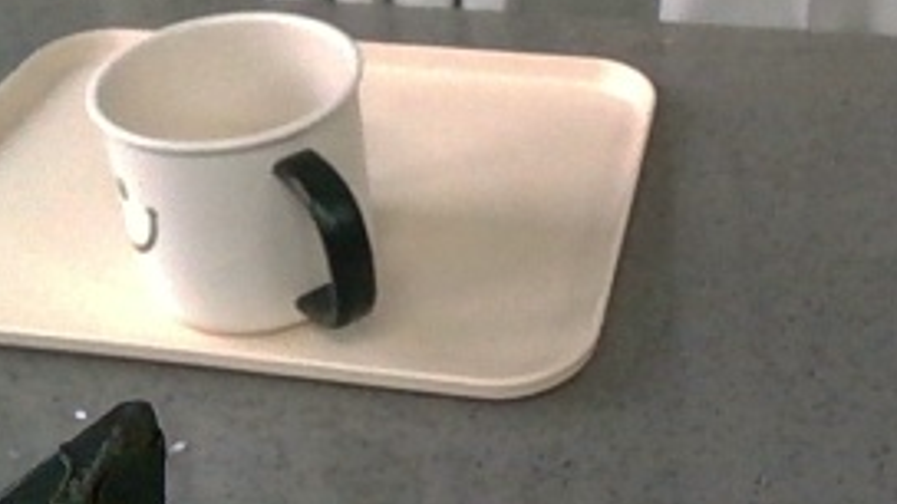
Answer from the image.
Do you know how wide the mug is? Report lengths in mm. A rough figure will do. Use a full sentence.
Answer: A grasp on the mug requires a jaw opening of about 82 millimetres.
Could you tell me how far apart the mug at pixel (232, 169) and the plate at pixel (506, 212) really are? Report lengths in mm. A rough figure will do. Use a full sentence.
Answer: A string stretched from the mug to the plate would measure 141 millimetres.
